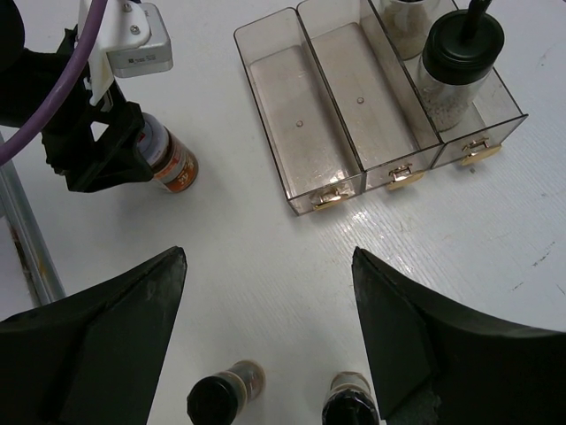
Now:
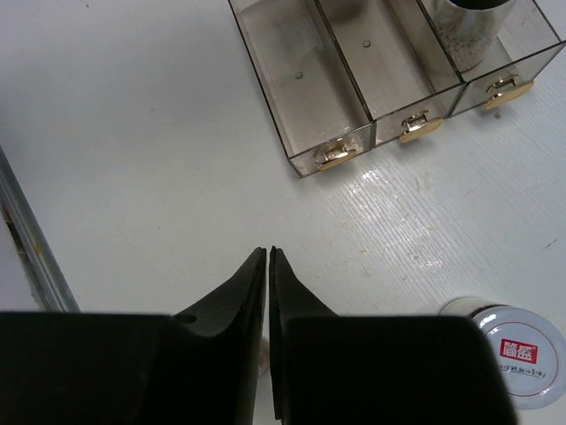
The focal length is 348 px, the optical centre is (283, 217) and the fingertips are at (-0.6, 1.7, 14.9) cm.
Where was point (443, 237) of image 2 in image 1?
[423, 276]
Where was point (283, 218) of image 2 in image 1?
[279, 251]
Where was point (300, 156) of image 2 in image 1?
[298, 198]
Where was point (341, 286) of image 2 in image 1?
[330, 317]
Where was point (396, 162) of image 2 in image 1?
[383, 206]
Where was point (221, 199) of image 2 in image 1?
[223, 232]
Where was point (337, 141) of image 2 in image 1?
[332, 186]
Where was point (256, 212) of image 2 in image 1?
[254, 245]
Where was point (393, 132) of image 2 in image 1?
[382, 179]
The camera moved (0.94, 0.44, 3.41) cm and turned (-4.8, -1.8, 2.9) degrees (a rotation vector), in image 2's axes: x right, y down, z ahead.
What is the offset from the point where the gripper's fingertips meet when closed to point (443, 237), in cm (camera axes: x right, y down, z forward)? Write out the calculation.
Match in image 1: (423, 276)
Lens distortion: small
Without the rotation = (423, 276) rotated by (4.8, 1.8, -2.9) degrees = (437, 240)
Parallax in x = 437 − 443 = -6 px, too small to triangulate
Depth by eye ≈ 32.4 cm
Right of the camera ≈ 15.1 cm
Down from the camera ≈ 1.9 cm
Offset = (right, down, depth) − fingertips = (15.1, 1.9, 32.4) − (-0.6, 1.7, 14.9) = (15.7, 0.2, 17.5) cm
Between the fingers? no
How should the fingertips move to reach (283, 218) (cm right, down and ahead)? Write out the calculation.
Match in image 1: (279, 251)
Lens distortion: small
Without the rotation = (279, 251) rotated by (4.8, 1.8, -2.9) degrees = (291, 222)
Parallax in x = 291 − 283 = 8 px, too small to triangulate
Depth by eye ≈ 36.2 cm
Right of the camera = (x − centre x) × depth / focal length = (283 − 283) × 36.2 / 348 = 0.0 cm
Down from the camera = (y − centre y) × depth / focal length = (218 − 217) × 36.2 / 348 = 0.1 cm
Offset = (right, down, depth) − fingertips = (0.0, 0.1, 36.2) − (-0.6, 1.7, 14.9) = (0.6, -1.6, 21.3) cm
Between the fingers? no
